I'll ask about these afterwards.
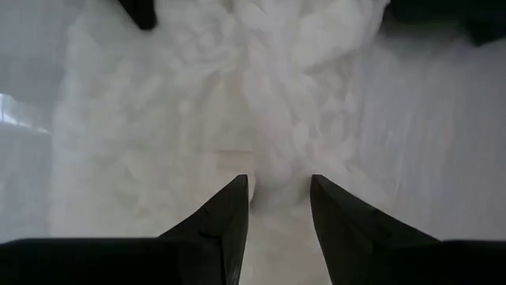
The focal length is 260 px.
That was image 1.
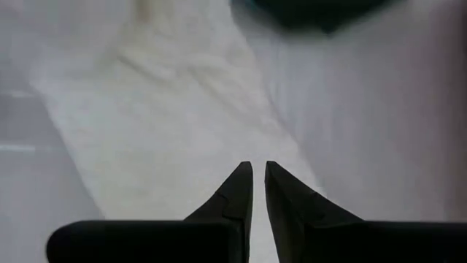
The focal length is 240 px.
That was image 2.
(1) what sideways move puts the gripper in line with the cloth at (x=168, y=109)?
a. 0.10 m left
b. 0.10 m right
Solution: a
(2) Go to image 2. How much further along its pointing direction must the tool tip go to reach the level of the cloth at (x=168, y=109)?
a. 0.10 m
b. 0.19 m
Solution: b
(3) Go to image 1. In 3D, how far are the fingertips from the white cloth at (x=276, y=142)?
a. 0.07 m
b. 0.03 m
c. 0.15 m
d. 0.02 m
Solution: a
